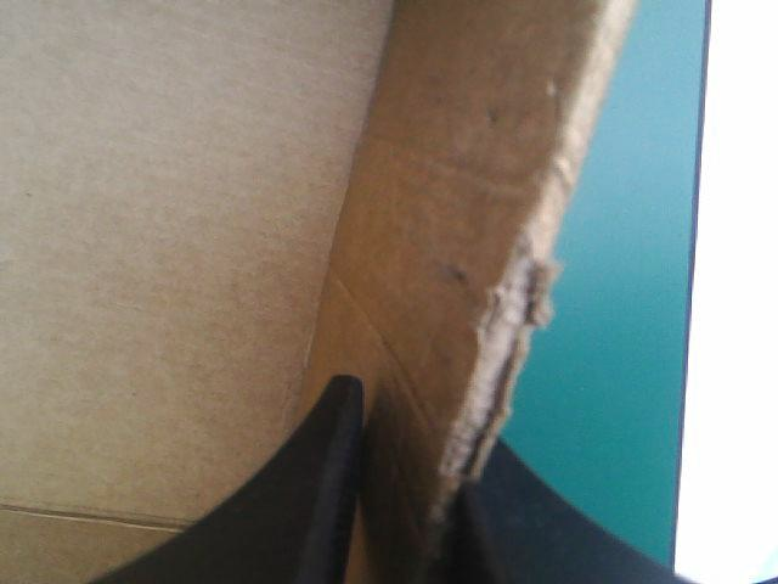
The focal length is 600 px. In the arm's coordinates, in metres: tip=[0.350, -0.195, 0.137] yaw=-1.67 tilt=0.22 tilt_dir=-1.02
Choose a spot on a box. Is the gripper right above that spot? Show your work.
Box: pixel (196, 268)
Going straight down, the gripper lands at: (394, 421)
Offset right in the picture ≈ -0.046 m
Offset up in the picture ≈ 0.018 m
Picture right, in the arm's axes = (cos(yaw), sin(yaw)) = (cos(-1.67), sin(-1.67)) = (-0.099, -0.995)
Picture up, in the arm's axes = (-sin(yaw), cos(yaw)) = (0.995, -0.099)
Move = offset right · picture right + offset up · picture up = -0.046 · (-0.099, -0.995) + 0.018 · (0.995, -0.099) = (0.022, 0.044) m
New position = tip + move = (0.350, -0.195) + (0.022, 0.044) = (0.372, -0.151) m
Length of the move = √(0.022² + 0.044²) = 0.049 m
Lined up (within 0.02 m)? 0.049 ≥ 0.02, so no
